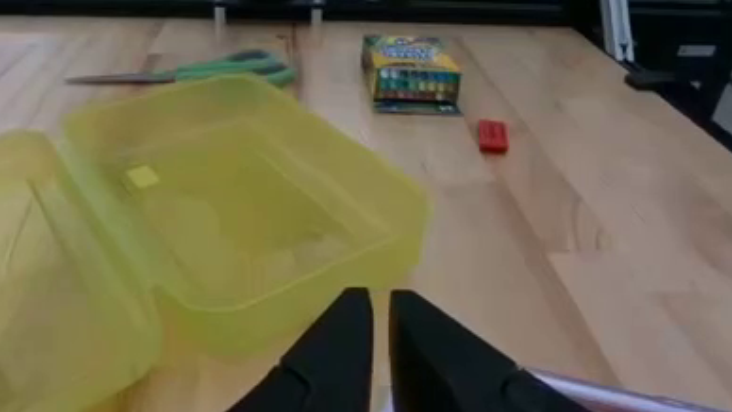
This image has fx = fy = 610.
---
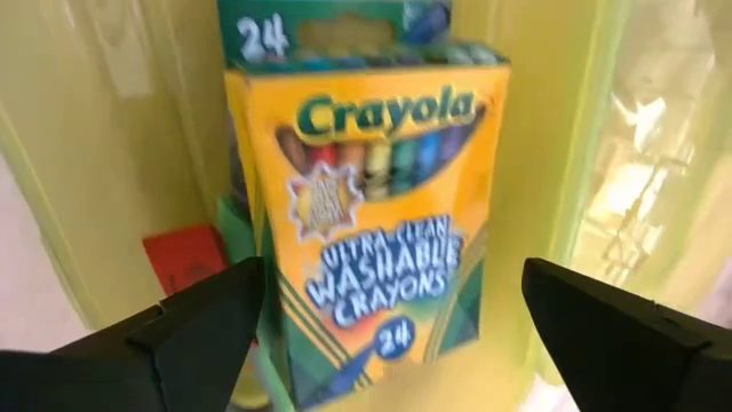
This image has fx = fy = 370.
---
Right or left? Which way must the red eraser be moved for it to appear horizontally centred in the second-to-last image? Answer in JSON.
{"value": "left"}
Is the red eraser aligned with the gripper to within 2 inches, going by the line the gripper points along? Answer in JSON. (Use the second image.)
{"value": false}
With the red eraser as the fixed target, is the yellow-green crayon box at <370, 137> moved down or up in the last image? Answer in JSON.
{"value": "down"}
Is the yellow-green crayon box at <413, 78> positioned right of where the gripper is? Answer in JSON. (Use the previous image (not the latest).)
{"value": true}
